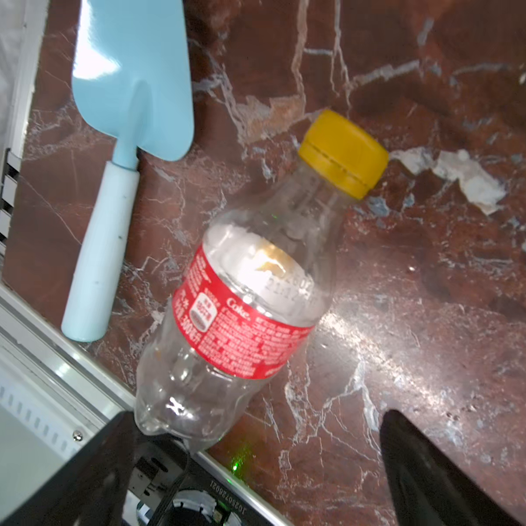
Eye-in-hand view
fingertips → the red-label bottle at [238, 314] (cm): 4
